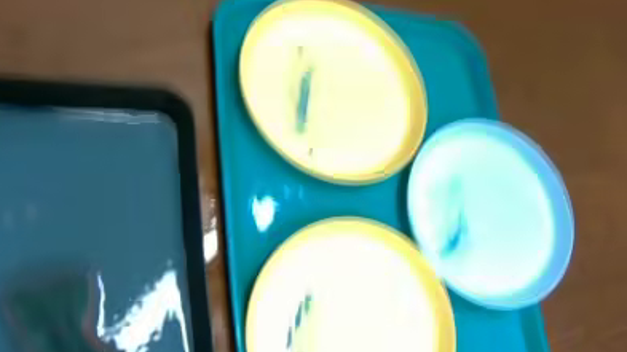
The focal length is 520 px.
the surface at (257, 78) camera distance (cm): 46.0
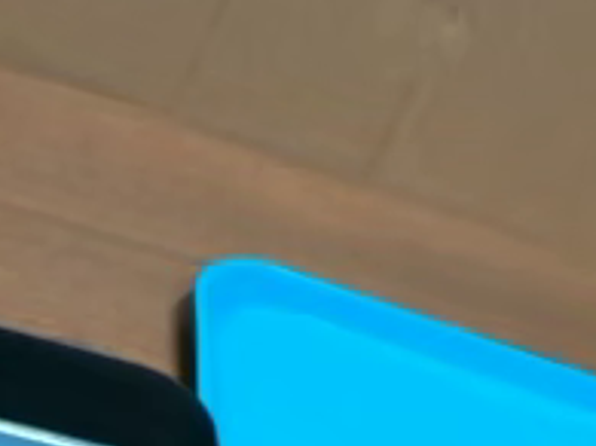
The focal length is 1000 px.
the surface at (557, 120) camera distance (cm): 70.5
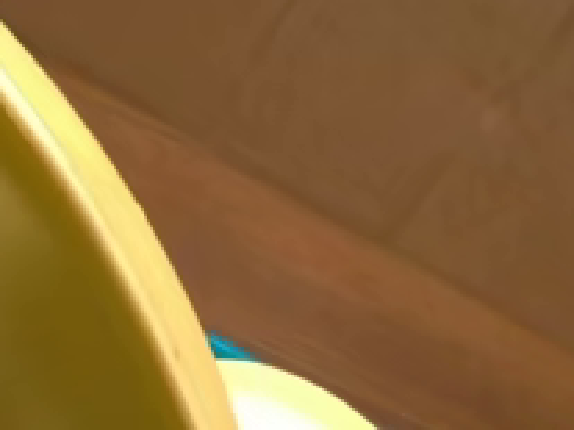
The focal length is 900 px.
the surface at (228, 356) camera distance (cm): 45.2
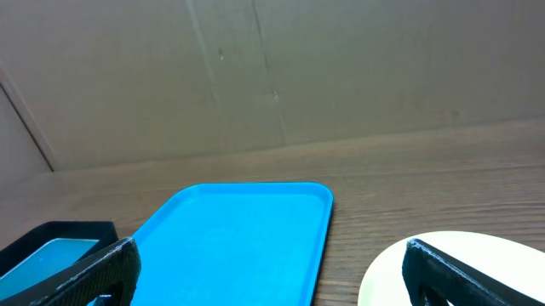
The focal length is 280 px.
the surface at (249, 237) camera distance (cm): 38.2
